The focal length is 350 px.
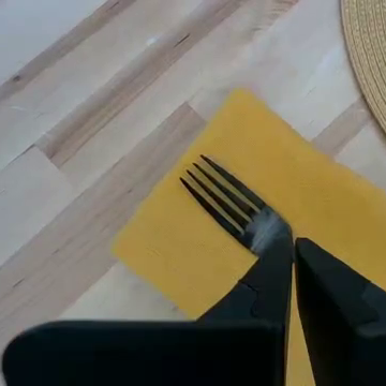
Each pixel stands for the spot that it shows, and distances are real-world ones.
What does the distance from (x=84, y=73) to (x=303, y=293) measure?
0.193 metres

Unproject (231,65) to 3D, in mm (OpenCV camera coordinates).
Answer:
(23, -77, 209)

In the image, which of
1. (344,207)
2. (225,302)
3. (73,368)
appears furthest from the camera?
(344,207)

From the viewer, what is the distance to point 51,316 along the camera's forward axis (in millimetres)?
195

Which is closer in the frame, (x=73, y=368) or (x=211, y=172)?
(x=73, y=368)

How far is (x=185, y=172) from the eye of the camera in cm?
19.7

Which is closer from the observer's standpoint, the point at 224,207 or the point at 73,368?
the point at 73,368

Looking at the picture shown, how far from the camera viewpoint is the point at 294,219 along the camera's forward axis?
183 mm

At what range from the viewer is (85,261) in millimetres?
198

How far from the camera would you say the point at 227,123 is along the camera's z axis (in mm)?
199

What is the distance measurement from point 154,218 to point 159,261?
0.023 metres

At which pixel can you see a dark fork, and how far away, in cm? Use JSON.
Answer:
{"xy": [221, 195], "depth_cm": 19.0}

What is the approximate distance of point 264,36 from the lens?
21.0 centimetres

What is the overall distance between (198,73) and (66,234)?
11.8 centimetres

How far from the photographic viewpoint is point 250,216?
0.185 m

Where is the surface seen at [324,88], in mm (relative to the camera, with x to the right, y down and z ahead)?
(78, -63, 198)

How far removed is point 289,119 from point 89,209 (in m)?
0.124

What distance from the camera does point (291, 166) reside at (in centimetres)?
18.9
